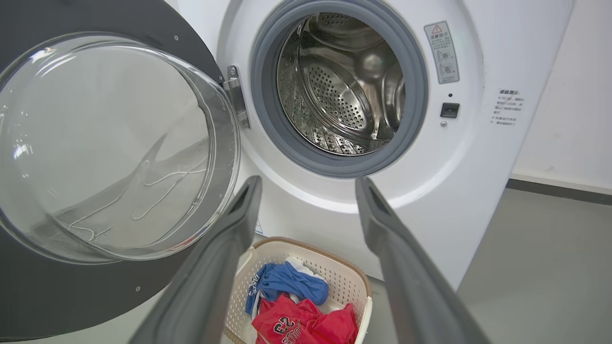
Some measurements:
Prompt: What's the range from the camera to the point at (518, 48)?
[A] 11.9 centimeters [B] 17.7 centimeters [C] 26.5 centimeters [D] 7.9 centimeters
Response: [C]

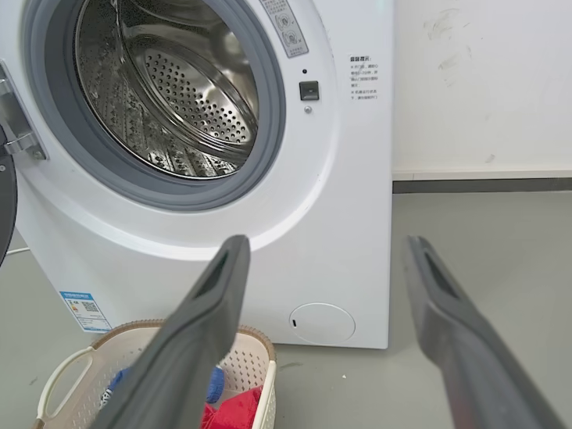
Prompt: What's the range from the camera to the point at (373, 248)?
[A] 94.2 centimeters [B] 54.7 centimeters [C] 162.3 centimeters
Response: [B]

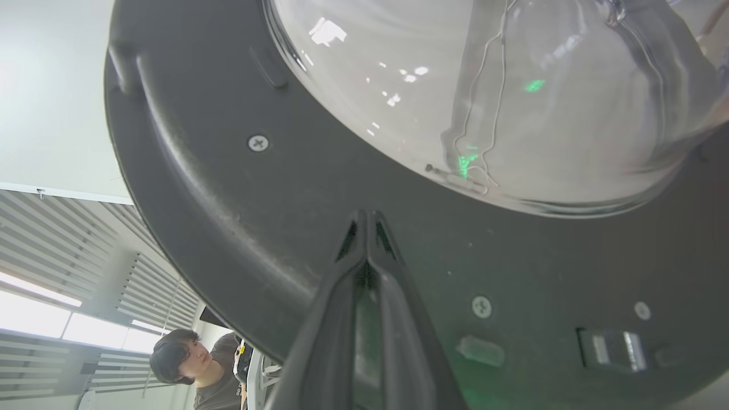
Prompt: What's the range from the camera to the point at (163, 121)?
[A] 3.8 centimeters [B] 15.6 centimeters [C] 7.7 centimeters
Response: [B]

